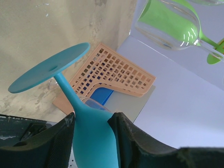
How far off are the gripper fingertips from the bowl seen at (94, 140)? Reply in plain English.
The gap from the gripper tips to the bowl seen at (94, 140) is around 3cm.

